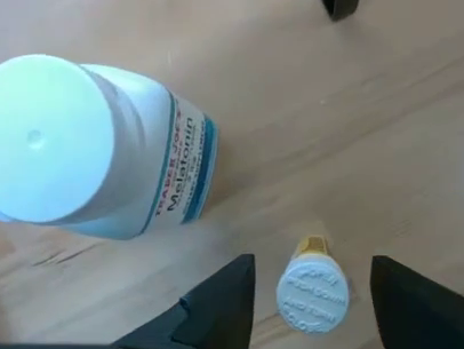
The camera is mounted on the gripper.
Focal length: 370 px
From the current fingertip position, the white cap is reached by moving 3 mm left, 3 mm down and 6 mm back.
